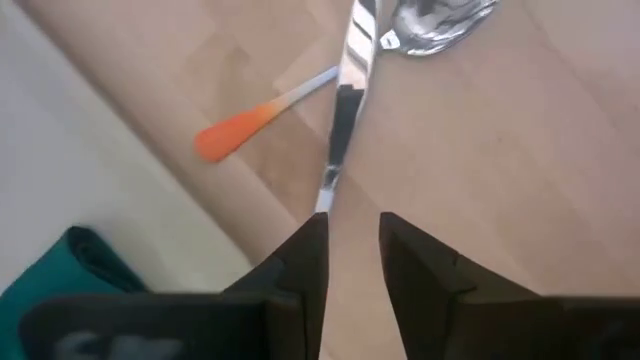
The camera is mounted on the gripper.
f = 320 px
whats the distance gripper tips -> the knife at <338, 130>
10.5 centimeters

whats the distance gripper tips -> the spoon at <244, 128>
12.7 centimeters

